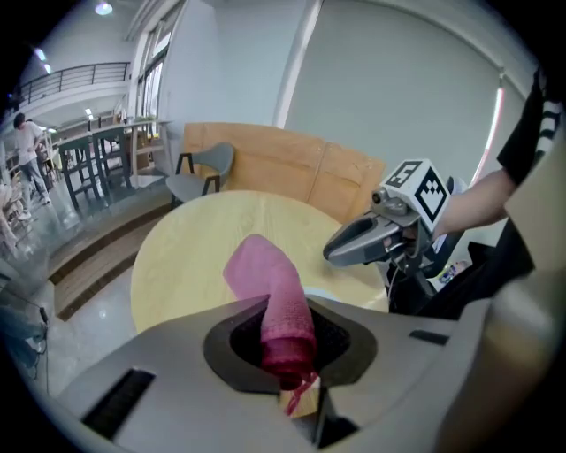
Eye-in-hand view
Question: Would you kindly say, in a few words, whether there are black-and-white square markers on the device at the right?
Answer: Yes, there are.

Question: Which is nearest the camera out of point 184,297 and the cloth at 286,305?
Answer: cloth at 286,305

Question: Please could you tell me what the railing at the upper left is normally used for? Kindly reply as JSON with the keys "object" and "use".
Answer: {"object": "railing", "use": "keeping people from falling off a raised edge"}

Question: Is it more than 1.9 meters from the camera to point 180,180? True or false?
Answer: False

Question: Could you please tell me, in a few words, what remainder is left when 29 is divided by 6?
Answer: A remainder of 5

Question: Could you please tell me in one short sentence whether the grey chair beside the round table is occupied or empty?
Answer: The grey chair is empty.

